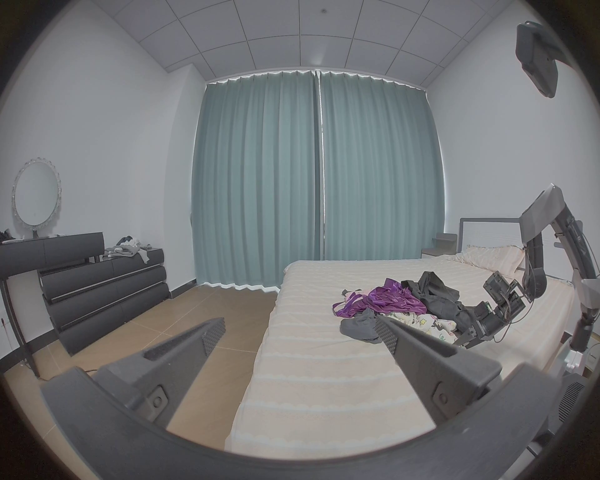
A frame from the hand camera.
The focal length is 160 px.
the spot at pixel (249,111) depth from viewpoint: 1.64 m
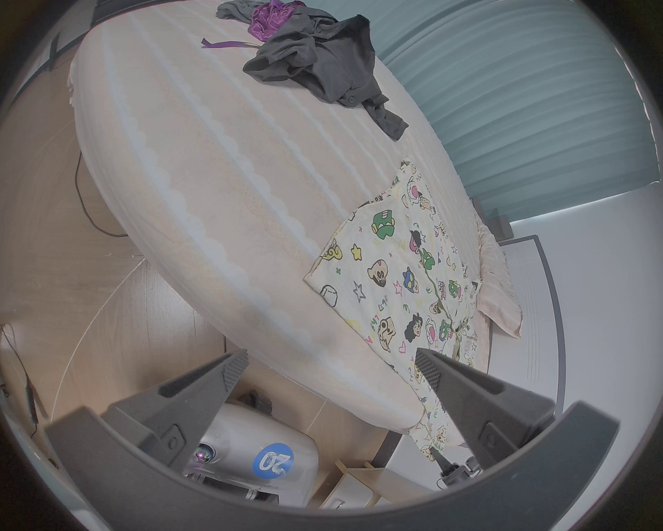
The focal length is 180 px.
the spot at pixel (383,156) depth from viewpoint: 0.33 m
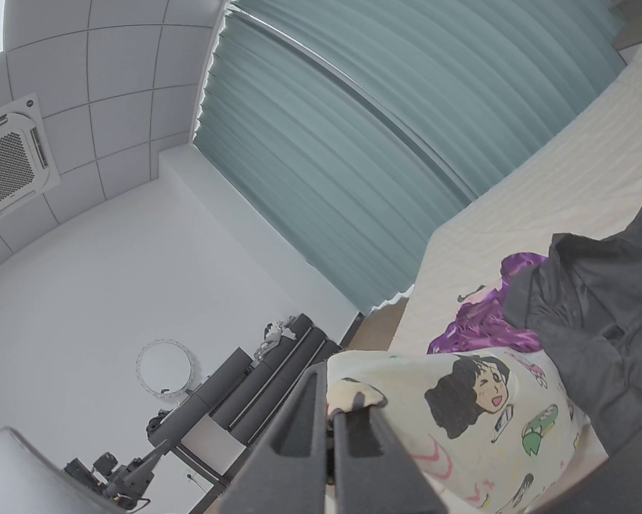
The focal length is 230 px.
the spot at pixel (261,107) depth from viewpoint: 1.72 m
